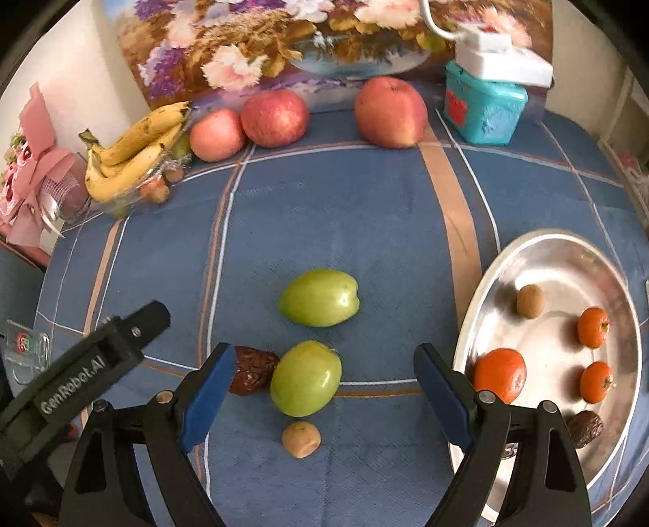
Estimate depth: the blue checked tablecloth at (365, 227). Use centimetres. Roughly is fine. Its depth is about 19 centimetres.
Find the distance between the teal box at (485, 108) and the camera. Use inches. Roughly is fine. The camera is 6 inches from the teal box at (485, 108).
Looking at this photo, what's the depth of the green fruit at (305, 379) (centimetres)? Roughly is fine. Roughly 13 centimetres from the viewpoint.
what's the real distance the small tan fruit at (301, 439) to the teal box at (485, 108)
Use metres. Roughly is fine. Close to 0.32 metres.
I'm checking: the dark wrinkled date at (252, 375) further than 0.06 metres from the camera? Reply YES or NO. YES.
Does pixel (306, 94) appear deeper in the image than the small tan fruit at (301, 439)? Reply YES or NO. YES.
